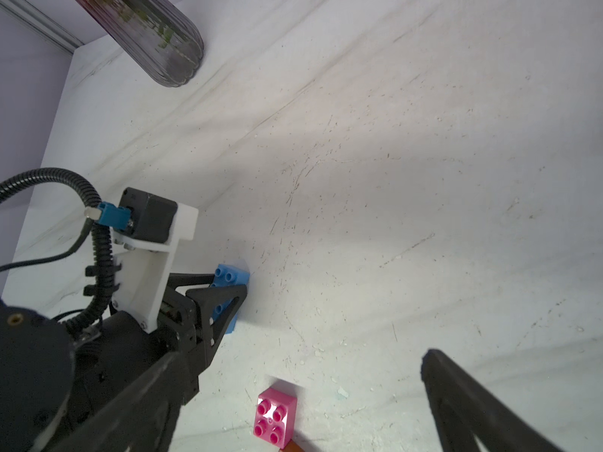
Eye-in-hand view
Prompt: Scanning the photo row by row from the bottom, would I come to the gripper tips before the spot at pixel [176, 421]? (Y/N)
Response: N

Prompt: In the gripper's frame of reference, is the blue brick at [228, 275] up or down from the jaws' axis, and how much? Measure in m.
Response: down by 0.088

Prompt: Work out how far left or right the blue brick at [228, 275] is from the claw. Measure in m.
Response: left by 0.082

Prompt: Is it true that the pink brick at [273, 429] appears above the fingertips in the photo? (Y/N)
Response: N

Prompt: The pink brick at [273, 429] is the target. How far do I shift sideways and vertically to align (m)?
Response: left by 0.024, down by 0.166

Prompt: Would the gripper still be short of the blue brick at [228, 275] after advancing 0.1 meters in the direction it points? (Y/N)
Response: Y

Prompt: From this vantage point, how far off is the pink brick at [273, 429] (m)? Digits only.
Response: 0.225

